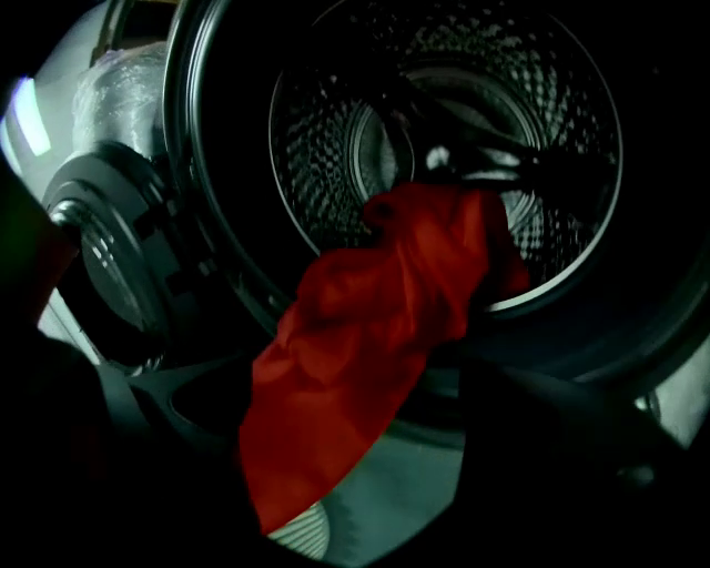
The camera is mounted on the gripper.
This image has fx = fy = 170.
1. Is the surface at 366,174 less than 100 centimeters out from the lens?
yes
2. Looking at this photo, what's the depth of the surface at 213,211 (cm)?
13.1 centimeters
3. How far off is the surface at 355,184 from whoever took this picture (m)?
0.492 meters
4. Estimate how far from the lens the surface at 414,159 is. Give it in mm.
352 millimeters
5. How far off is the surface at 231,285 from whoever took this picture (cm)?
20.1 centimeters
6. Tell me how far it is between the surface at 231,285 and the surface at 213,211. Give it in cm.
10.6 centimeters
